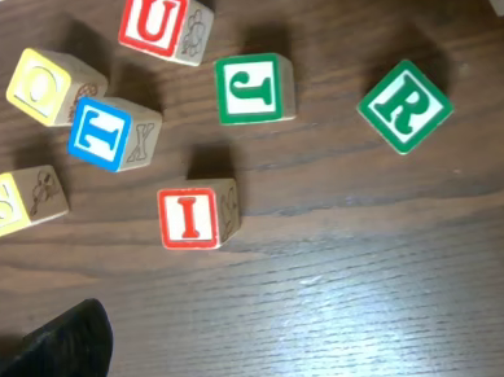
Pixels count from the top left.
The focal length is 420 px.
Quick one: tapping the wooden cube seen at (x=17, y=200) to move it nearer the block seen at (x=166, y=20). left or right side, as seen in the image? left
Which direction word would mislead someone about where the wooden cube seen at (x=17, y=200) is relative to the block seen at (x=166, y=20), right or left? right
